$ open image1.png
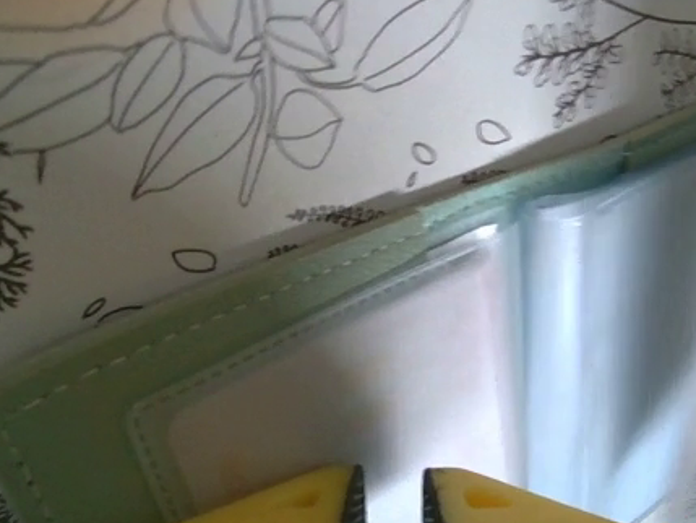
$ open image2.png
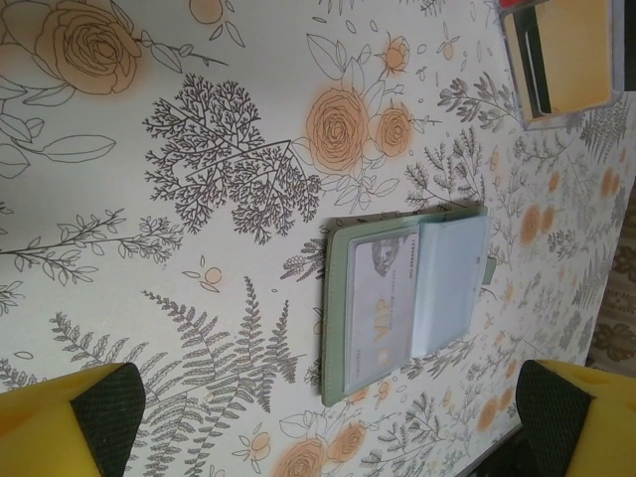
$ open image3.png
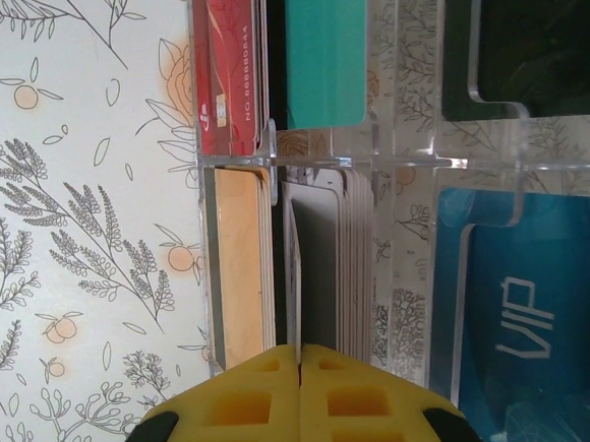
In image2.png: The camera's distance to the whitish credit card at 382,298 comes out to 22.6 cm.
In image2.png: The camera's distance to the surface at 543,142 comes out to 34.1 cm.
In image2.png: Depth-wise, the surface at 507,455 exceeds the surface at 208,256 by 29.8 cm.
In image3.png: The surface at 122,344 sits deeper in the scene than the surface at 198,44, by 2.8 cm.
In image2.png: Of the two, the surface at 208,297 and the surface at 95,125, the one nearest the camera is the surface at 95,125.
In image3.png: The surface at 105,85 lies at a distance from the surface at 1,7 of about 4.6 cm.
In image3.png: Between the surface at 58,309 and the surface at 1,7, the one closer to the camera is the surface at 1,7.
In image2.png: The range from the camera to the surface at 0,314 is 11.9 cm.
